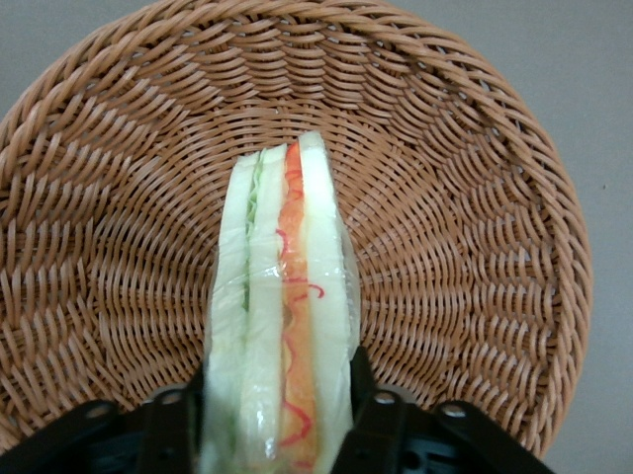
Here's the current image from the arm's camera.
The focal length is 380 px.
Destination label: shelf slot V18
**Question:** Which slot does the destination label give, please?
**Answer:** Slot V18

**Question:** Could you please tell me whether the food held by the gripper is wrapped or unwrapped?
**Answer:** It is wrapped in clear plastic.

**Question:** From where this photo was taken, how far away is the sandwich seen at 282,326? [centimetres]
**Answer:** approx. 13.8 cm

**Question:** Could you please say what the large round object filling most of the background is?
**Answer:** It is a woven wicker basket.

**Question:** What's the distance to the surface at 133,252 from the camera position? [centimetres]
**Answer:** approx. 21.2 cm

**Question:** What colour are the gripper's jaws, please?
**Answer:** The gripper's jaws are black.

